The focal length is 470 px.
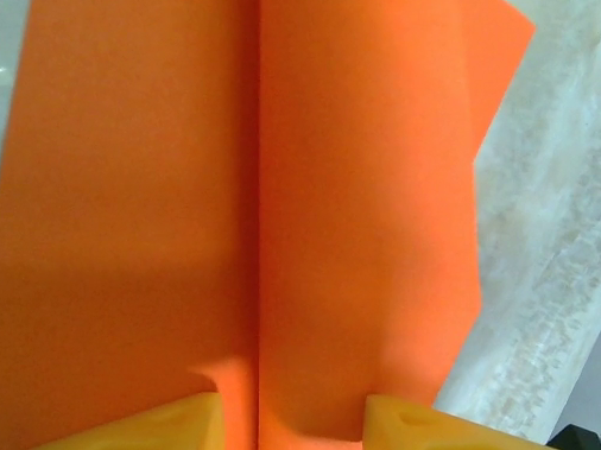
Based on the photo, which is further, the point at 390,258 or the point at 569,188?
the point at 569,188

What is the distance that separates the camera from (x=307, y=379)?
91 millimetres

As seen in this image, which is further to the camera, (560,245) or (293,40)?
(560,245)

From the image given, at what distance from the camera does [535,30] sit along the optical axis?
0.435 feet

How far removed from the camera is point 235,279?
84mm

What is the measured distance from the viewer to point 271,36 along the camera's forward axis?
74 mm

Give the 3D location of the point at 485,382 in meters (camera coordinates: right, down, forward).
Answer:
(0.092, 0.079, 0.231)

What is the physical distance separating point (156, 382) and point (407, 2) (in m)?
0.077

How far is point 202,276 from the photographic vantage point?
78mm

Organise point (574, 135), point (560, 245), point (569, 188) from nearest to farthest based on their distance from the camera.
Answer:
point (574, 135)
point (569, 188)
point (560, 245)

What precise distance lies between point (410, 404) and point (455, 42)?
0.069 metres

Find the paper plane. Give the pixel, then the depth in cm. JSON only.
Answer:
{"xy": [369, 194], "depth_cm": 8.6}

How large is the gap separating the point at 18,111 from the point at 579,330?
1.435 feet

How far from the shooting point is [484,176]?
0.469 feet

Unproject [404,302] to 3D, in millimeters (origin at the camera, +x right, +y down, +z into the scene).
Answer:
(21, 16, 94)

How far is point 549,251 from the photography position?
0.750 feet

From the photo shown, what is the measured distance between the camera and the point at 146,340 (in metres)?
0.073

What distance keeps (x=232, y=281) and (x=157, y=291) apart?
1.5 centimetres
